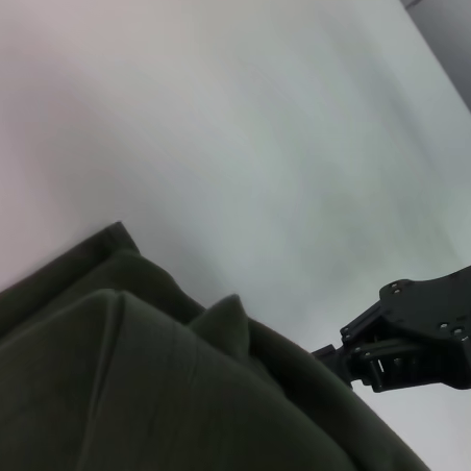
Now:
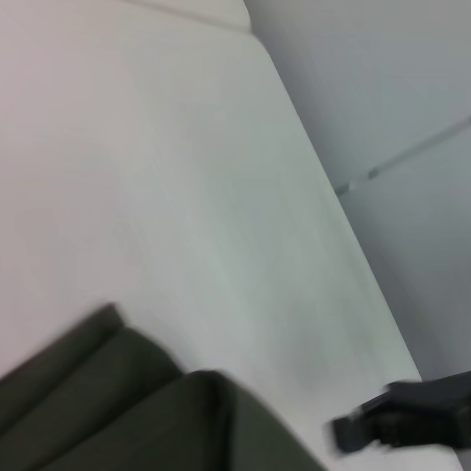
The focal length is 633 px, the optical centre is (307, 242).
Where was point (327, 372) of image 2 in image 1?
[404, 217]
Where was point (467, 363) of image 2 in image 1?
out of view
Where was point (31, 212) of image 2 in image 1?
[10, 96]
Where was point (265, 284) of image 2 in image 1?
[316, 131]
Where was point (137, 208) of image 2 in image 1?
[141, 70]
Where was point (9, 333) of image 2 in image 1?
[3, 233]
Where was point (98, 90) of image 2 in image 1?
out of view
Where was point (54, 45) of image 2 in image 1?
out of view
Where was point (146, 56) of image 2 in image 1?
out of view
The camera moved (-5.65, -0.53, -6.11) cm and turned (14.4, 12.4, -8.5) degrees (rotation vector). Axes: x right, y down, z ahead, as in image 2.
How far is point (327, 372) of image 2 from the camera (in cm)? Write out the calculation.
Match in image 1: (404, 217)
Lens distortion: small
Without the rotation = (404, 217) rotated by (-14.4, -12.4, 8.5) degrees = (257, 382)
Disparity in x = 257 − 327 = -70 px
Pixels from centre = 257 − 307 = -50 px
Depth = (focal length × move right − pixels from centre × move ahead) ÷ disparity = (633 × (-5.65) − (-50) × (-6.11)) ÷ (-70) = (-3576.45 − 305.5) ÷ (-70) = -3881.95 ÷ (-70) = 55.5 cm
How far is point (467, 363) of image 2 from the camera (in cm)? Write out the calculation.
Match in image 1: out of view, so can't triangulate
Depth by eye ≈ 72.9 cm
